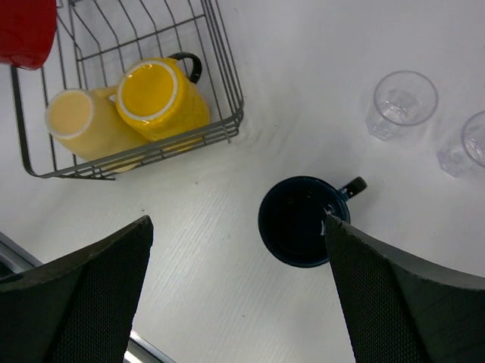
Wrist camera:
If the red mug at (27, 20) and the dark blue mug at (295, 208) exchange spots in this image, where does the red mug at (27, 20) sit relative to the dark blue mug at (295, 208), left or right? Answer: right
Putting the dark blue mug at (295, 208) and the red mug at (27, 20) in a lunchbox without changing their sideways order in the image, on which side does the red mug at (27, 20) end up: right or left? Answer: left
